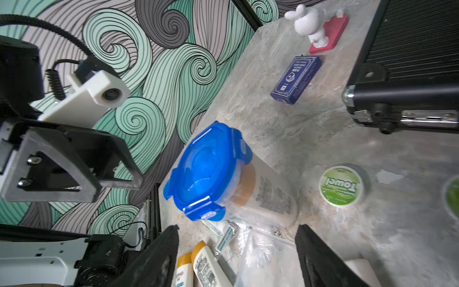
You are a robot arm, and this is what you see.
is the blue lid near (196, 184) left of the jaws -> Yes.
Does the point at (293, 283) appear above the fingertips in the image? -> No.
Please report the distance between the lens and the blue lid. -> 14.8 centimeters.
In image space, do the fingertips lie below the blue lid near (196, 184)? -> Yes.
